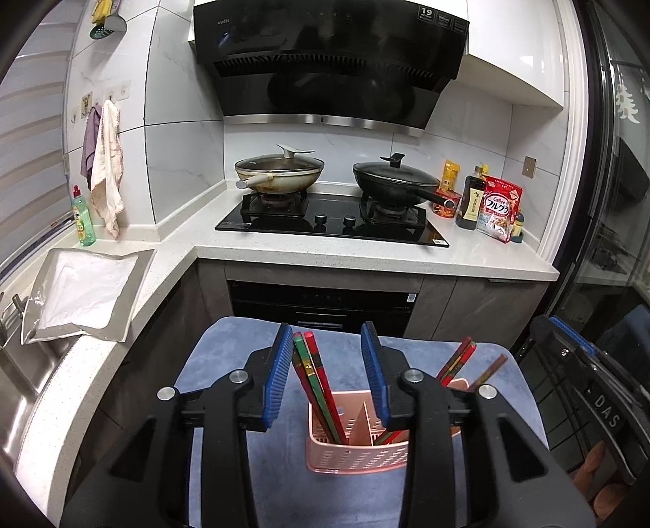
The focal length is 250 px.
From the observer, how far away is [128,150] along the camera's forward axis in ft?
1.64

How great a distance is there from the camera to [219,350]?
0.42 metres

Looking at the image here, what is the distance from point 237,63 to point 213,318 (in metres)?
0.94

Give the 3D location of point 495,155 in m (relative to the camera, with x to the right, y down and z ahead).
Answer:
(0.900, -0.578, 1.017)

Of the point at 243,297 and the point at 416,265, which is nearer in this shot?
the point at 416,265

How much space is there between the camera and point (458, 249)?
754mm

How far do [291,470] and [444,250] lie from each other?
0.72m

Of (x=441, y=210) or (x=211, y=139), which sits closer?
(x=211, y=139)

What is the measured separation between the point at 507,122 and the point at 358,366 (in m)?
1.40

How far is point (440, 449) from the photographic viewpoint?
0.155ft

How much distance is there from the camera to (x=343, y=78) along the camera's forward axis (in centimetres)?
75.8

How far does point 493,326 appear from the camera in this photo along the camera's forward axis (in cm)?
83.3

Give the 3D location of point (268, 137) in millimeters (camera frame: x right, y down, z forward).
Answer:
(-264, -583, 1025)

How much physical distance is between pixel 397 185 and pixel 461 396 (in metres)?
0.76

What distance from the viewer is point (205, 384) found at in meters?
0.36

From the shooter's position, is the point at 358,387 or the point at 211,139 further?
the point at 211,139

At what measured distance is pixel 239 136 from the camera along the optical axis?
1018mm

